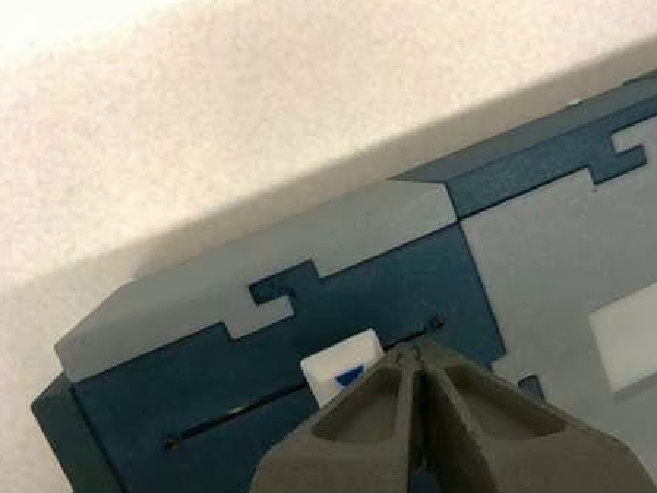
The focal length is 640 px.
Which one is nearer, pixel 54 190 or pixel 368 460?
pixel 368 460

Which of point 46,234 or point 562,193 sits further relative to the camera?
point 46,234

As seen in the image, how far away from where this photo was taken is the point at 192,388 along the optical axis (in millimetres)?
152

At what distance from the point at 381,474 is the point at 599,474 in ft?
0.088

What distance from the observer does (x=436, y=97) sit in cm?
23.8

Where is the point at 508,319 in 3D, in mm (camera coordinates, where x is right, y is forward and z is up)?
(46, 160, -19)

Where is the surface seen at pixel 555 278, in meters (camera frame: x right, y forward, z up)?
(0.059, 0.160, -0.008)

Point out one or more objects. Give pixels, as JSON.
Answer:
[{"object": "top slider", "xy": [338, 375]}]

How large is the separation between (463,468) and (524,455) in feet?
0.062

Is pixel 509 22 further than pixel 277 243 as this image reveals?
Yes

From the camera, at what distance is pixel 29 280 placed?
22.8 cm

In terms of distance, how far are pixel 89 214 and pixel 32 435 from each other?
0.271 feet

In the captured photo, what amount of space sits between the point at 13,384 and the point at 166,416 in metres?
0.108

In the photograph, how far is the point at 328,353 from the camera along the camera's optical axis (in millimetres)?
150

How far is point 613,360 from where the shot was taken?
165 millimetres

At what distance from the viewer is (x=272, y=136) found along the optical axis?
0.233 m

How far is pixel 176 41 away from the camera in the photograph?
0.225m

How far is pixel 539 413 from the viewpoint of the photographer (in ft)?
0.308
